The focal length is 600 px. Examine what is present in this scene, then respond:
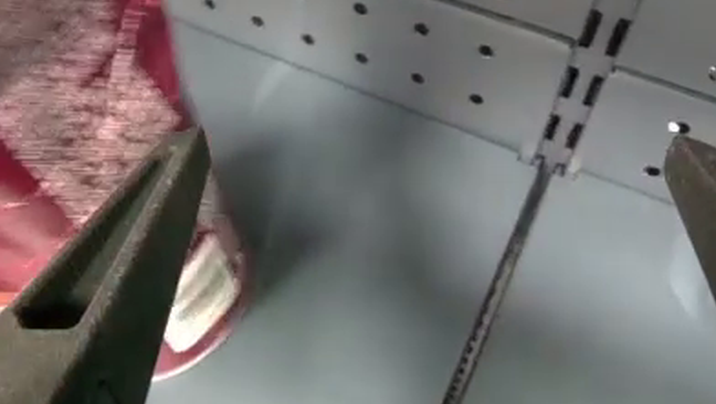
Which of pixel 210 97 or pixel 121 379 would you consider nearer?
pixel 121 379

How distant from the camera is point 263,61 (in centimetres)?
26.5

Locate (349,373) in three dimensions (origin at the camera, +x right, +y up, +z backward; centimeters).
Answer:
(-0.2, -5.8, -20.8)

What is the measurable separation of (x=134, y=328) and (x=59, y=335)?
0.044 ft

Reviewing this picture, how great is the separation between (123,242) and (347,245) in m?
0.14

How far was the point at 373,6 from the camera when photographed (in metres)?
0.21

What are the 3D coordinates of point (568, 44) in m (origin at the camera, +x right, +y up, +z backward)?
(0.067, 0.050, -0.181)

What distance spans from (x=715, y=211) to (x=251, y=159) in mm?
192

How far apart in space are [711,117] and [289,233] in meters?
0.15

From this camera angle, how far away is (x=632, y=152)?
7.97 inches

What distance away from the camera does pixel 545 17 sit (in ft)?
0.58

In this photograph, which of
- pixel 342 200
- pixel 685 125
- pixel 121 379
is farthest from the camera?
pixel 342 200

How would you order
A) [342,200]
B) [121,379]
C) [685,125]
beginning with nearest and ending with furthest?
[121,379]
[685,125]
[342,200]

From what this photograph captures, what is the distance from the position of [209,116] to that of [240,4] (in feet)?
0.17

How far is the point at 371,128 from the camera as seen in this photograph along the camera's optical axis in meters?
0.25

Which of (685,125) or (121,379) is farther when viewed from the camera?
(685,125)

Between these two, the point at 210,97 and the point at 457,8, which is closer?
the point at 457,8

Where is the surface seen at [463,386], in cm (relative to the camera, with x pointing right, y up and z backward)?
(3.6, -6.2, -20.4)

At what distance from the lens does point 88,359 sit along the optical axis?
75 mm

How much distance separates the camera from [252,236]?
0.784ft

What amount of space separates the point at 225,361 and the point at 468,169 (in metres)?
0.12

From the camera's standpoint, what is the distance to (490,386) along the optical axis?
203 mm

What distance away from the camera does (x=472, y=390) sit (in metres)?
0.20
